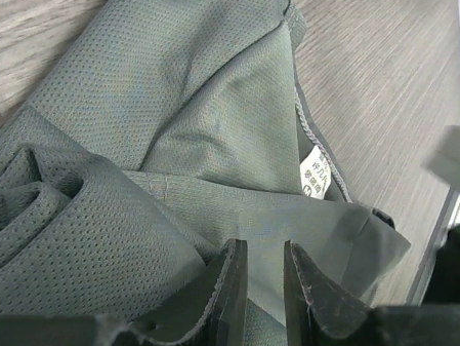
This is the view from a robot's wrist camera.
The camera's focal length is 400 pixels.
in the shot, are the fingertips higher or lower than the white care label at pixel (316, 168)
In the shot, the fingertips appear lower than the white care label at pixel (316, 168).
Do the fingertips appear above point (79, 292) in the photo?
Yes.
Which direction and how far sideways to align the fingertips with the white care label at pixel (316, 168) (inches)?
That's 1.1 inches right.
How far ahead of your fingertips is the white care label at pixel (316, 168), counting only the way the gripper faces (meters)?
The white care label at pixel (316, 168) is 0.073 meters ahead.
